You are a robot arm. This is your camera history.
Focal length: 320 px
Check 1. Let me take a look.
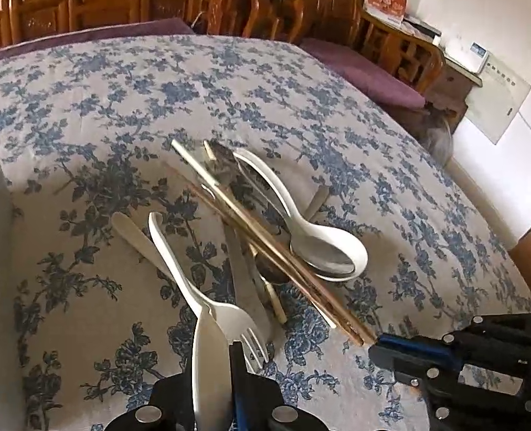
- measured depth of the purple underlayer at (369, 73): 105.3 centimetres
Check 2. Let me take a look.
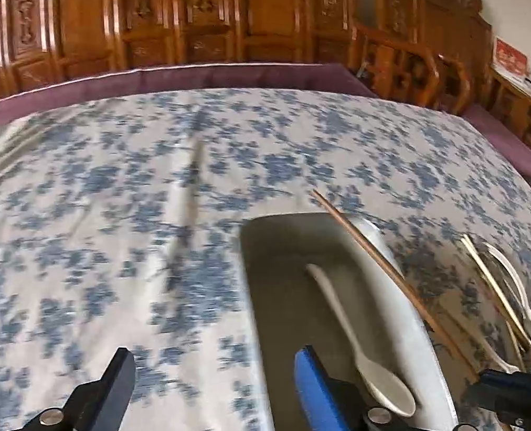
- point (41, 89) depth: 94.3 centimetres
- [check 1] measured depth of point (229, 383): 9.4 centimetres
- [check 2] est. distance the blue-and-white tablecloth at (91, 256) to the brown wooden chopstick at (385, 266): 26.2 centimetres
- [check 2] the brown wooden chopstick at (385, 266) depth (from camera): 23.8 centimetres
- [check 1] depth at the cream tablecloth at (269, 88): 45.3 centimetres
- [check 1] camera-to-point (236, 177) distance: 28.6 centimetres
